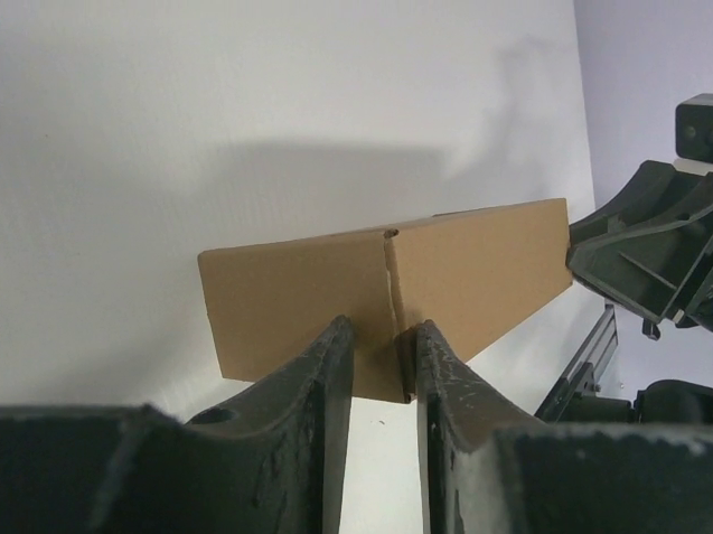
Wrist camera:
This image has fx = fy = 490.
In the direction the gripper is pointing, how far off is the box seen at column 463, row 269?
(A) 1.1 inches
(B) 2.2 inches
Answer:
A
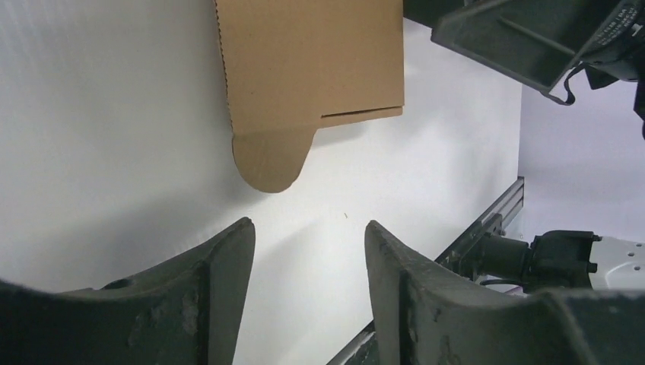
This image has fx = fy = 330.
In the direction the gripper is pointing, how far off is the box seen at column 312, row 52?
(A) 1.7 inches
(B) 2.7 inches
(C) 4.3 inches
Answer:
B
